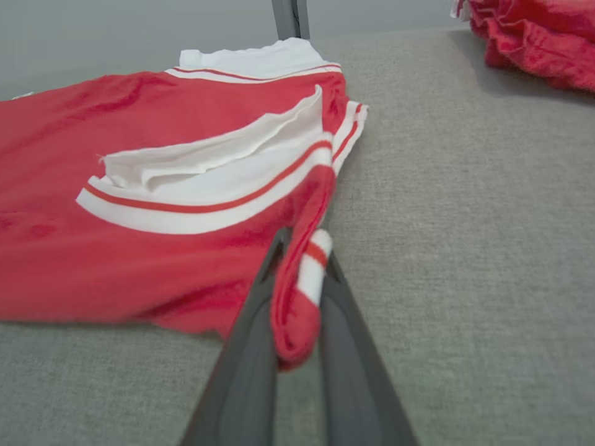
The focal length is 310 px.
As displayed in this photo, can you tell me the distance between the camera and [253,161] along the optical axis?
0.168 meters

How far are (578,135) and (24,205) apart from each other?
0.338m

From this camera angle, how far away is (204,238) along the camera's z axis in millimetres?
142

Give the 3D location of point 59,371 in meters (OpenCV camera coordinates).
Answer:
(-0.105, 0.065, 0.133)

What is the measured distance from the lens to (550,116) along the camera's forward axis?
0.183m

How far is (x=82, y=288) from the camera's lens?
0.138 metres

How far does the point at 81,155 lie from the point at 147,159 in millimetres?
78

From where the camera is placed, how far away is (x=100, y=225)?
162mm

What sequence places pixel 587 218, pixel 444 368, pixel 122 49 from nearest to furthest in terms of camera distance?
pixel 444 368 → pixel 587 218 → pixel 122 49

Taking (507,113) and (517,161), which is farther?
(507,113)

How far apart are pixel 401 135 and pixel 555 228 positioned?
0.095 m

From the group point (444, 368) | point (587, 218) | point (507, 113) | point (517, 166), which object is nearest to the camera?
point (444, 368)

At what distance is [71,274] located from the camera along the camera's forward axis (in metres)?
0.145

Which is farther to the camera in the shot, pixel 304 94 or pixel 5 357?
pixel 304 94

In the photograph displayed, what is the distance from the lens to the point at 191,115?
221mm

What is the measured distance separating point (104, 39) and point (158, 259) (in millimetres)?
750

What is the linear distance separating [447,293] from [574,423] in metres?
0.058

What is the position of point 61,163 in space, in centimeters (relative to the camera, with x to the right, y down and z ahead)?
(-16.5, -4.1, 21.2)

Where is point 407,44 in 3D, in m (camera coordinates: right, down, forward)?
(0.104, -0.169, 0.282)

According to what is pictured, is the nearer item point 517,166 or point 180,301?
point 180,301

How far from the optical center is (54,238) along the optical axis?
0.162 m

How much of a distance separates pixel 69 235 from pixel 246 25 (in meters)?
0.586

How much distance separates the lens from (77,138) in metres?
0.230
